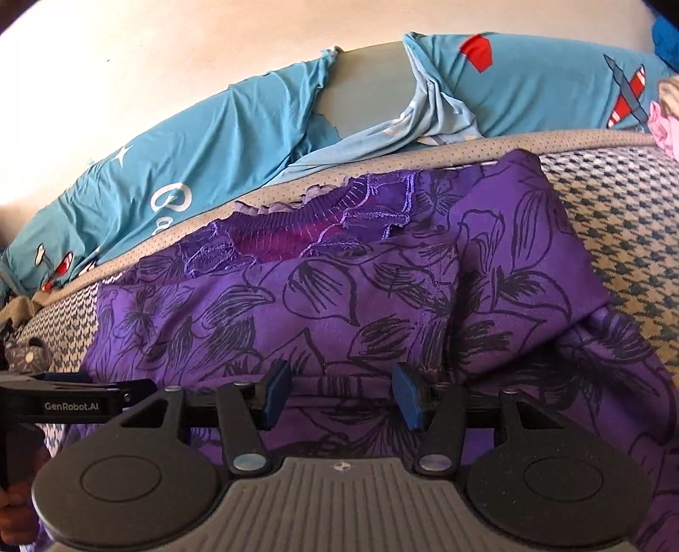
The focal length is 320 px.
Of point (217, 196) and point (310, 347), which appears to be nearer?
point (310, 347)

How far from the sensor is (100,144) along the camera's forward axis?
0.415 meters

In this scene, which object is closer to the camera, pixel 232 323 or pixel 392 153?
pixel 232 323

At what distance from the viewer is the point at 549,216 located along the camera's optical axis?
0.152 m

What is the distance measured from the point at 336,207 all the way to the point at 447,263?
0.150m

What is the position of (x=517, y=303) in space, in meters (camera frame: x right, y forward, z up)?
(0.088, 0.141, -0.005)

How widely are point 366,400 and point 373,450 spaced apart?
0.088 ft

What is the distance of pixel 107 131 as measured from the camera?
0.403 meters

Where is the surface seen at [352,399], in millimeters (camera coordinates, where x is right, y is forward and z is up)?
(6, 161, -56)

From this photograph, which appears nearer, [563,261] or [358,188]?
[563,261]

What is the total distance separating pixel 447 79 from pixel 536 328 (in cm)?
34.4

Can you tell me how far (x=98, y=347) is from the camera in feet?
0.840

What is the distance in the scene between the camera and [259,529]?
39 millimetres

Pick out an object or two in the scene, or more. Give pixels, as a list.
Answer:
- houndstooth bed cover (628,221)

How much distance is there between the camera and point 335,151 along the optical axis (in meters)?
0.356

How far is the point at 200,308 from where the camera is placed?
239 millimetres

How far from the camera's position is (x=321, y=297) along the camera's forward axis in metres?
0.209

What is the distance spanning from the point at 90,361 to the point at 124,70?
474 millimetres
